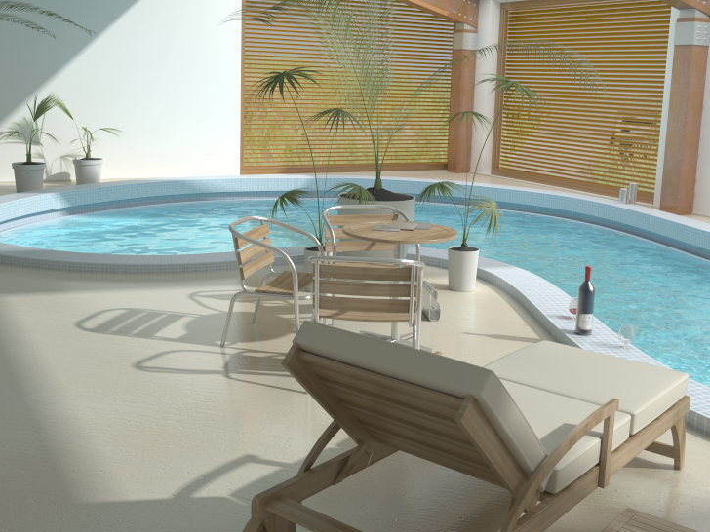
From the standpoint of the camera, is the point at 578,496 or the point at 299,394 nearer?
the point at 578,496

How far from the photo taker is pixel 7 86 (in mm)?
11938

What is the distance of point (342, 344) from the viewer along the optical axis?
103 inches

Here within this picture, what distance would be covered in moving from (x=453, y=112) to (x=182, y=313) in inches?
408

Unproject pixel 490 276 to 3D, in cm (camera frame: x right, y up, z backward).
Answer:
(112, -8, -713)

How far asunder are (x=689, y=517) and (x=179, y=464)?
6.74 ft

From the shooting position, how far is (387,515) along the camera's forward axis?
331 centimetres

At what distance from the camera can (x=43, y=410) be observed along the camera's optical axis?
422 centimetres

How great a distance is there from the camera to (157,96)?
1295 centimetres

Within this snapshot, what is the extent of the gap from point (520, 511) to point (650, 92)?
1108cm

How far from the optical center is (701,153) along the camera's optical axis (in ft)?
36.5

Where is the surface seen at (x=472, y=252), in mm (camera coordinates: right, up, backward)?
(914, 104, -6707)

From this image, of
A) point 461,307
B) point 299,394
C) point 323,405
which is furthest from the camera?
point 461,307

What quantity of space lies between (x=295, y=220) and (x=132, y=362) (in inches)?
260

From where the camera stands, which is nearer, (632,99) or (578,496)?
(578,496)

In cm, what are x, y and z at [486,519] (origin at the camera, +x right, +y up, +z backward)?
(49, -96, -330)

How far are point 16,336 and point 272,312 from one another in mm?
1651

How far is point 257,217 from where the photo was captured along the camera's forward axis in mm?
5562

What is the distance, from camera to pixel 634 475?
145 inches

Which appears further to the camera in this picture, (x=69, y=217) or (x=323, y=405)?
(x=69, y=217)

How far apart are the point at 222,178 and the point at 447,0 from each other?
202 inches

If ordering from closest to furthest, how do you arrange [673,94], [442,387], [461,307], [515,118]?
[442,387], [461,307], [673,94], [515,118]

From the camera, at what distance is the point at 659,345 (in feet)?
21.1
